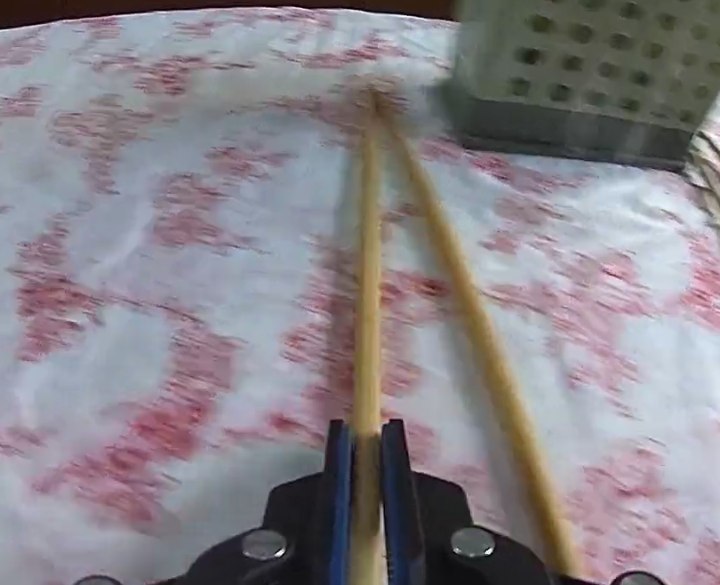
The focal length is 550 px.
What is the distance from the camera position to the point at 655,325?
6.50 inches

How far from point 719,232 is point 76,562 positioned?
0.264m

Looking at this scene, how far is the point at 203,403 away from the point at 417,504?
6.8cm

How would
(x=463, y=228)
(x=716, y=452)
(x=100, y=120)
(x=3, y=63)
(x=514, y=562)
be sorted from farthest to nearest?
(x=3, y=63) → (x=100, y=120) → (x=463, y=228) → (x=716, y=452) → (x=514, y=562)

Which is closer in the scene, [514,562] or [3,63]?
[514,562]

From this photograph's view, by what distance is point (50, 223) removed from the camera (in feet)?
0.551

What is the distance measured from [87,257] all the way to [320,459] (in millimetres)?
99

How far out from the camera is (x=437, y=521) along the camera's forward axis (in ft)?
0.273

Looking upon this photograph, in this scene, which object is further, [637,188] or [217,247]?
[637,188]

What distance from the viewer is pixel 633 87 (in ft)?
0.651

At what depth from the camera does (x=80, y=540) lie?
105 millimetres

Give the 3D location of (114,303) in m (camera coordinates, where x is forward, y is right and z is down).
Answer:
(0.150, -0.072, 0.003)

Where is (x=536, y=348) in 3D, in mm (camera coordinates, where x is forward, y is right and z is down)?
(154, 52, 16)

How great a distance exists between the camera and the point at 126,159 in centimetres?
19.3

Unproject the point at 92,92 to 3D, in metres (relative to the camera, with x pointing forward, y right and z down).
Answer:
(0.224, -0.126, -0.095)

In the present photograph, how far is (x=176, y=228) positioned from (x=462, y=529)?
13.4 cm

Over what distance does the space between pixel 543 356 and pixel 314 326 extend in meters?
0.067

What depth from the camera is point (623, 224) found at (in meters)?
0.199

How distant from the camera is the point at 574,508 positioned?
0.402 feet

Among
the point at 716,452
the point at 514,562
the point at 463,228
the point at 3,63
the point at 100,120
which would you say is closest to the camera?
the point at 514,562

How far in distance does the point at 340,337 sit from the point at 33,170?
0.143m

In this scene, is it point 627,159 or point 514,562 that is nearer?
point 514,562

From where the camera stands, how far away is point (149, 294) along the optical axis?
153 mm
